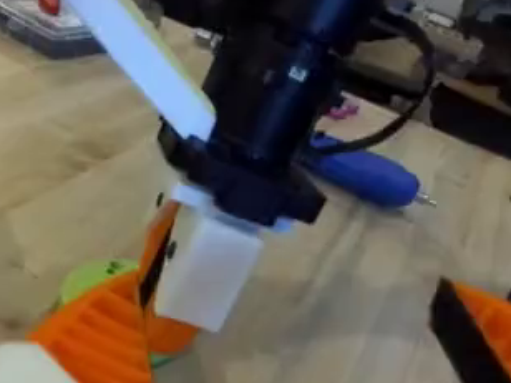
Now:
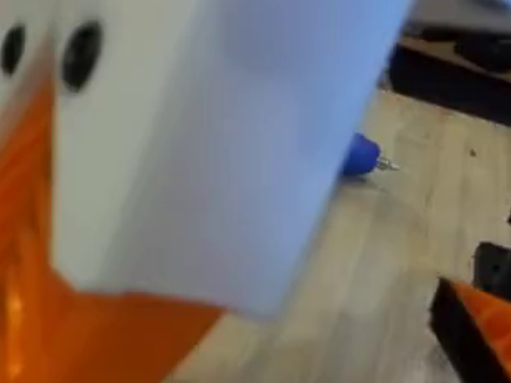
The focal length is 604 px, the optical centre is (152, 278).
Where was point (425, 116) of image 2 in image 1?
[466, 157]
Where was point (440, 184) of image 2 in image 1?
[476, 225]
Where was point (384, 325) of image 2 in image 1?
[410, 357]
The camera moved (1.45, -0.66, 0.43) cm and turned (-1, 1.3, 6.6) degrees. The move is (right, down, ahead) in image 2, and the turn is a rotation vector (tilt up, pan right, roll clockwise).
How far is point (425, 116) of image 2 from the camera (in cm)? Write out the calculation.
Match in image 1: (466, 157)
Lens distortion: small
Corrected for the turn = (466, 157) rotated by (1, -1.3, -6.6) degrees = (434, 113)
Shift in x = 434 - 425 = 9 px, too small to triangulate
Depth by eye ~ 83.7 cm
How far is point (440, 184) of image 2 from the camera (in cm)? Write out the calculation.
Match in image 1: (476, 225)
Lens distortion: small
Corrected for the turn = (476, 225) rotated by (1, -1.3, -6.6) degrees = (451, 179)
Shift in x = 451 - 440 = 11 px
Pixels from centre = 451 - 152 = 299 px
Depth = (focal length * move right - pixels from centre * move ahead) / shift = (604 * 1.45 - 299 * 0.43) / 11 = (875.8 - 128.57) / 11 = 747.23 / 11 = 67.9 cm
